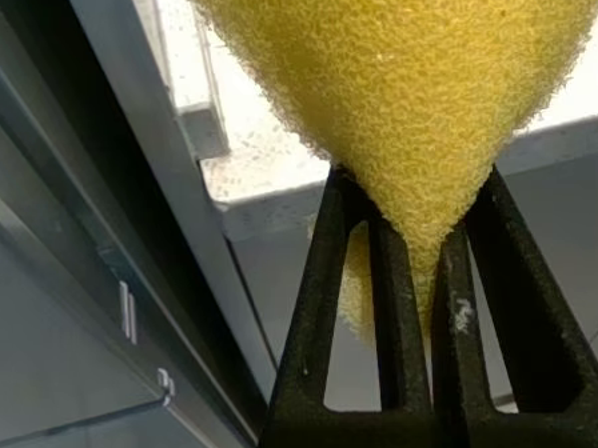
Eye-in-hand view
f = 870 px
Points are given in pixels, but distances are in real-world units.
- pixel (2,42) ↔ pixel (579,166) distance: 11.7 in
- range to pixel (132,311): 13.6 in
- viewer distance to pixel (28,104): 9.9 in
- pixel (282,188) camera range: 13.9 in
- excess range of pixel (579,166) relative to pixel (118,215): 3.9 in
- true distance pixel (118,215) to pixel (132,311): 1.5 in
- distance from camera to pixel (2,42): 9.4 in
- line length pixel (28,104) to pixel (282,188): 5.0 in
